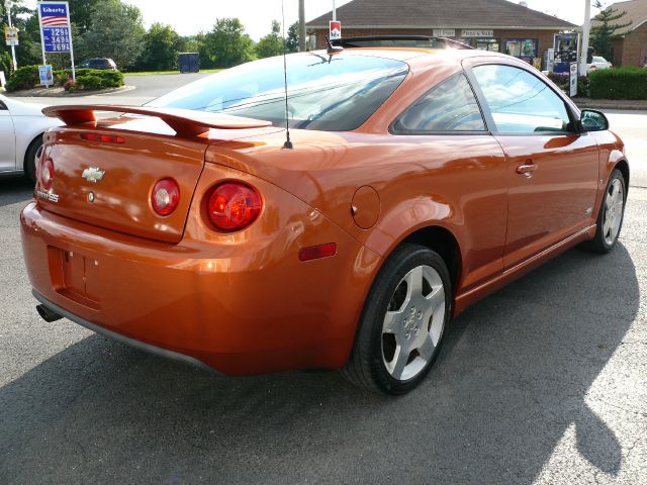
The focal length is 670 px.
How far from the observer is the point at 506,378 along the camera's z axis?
327cm

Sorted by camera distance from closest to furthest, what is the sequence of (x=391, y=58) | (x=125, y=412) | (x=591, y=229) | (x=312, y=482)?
(x=312, y=482), (x=125, y=412), (x=391, y=58), (x=591, y=229)

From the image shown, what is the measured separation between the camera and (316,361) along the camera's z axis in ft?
8.91

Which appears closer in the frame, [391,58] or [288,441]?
[288,441]

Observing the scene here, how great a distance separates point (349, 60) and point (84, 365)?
2117mm

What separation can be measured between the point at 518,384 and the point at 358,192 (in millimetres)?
1305

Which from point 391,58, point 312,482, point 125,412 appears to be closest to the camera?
point 312,482

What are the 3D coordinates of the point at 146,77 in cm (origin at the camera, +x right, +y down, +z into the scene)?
(-1308, -1219, 4944)

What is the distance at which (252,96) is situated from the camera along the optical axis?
11.2ft

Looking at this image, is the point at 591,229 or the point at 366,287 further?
the point at 591,229

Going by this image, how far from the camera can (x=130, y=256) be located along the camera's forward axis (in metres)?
2.49

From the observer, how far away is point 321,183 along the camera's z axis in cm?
254

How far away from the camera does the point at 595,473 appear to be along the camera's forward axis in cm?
253

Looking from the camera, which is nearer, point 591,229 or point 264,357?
point 264,357

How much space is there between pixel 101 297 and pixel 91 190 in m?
0.45

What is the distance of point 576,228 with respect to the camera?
456 centimetres

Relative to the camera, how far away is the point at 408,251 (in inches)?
115

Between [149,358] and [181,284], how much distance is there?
127 centimetres

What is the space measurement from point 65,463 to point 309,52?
264 cm

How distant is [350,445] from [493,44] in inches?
1831

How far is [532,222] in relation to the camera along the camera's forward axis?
12.6 feet

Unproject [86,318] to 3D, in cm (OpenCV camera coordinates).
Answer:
(-96, 31, 273)

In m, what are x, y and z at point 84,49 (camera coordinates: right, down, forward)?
(-21.70, -17.57, 60.84)
